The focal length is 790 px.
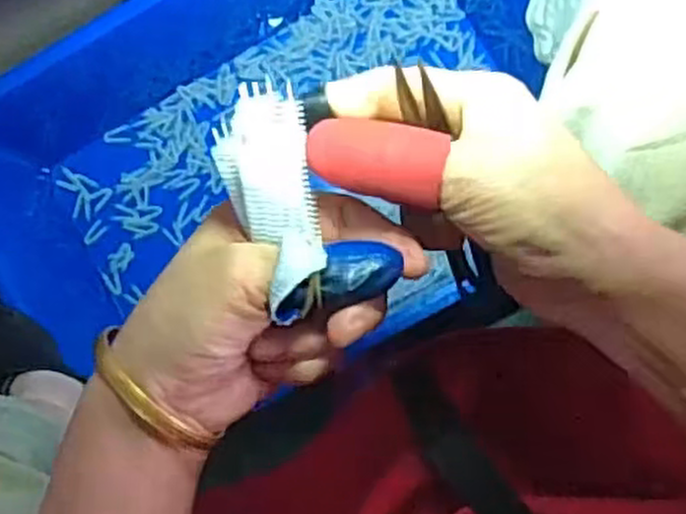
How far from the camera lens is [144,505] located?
280mm

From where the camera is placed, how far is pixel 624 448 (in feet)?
1.201

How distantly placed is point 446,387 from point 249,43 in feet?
2.252

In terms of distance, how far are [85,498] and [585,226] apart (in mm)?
193

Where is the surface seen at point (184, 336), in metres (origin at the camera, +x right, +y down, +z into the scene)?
(-0.056, 0.028, 0.273)

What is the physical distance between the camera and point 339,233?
0.987 feet

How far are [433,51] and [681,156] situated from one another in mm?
727

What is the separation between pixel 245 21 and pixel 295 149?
0.754m

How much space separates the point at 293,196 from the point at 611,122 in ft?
0.408

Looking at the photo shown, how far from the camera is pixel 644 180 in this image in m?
0.297

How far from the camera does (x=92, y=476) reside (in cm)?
27.3

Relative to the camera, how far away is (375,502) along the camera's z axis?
15.74 inches

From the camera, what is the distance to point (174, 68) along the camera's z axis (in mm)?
973

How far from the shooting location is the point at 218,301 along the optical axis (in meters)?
0.270

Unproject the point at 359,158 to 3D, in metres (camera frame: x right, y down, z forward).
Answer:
(0.005, -0.035, 0.276)

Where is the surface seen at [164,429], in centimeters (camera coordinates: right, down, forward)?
(-6.5, 6.2, 28.0)

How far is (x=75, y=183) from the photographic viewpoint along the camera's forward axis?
0.990 meters
